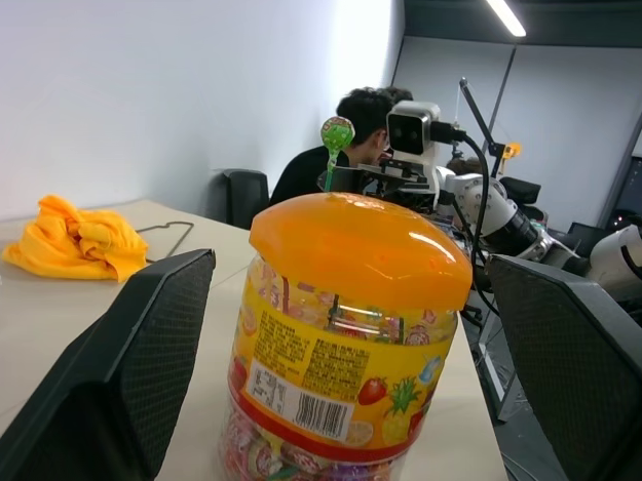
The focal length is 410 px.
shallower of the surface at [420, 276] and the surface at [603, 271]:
the surface at [420, 276]
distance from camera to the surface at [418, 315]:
19.2 cm
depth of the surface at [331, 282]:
18.5 cm
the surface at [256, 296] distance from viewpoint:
20.4 cm
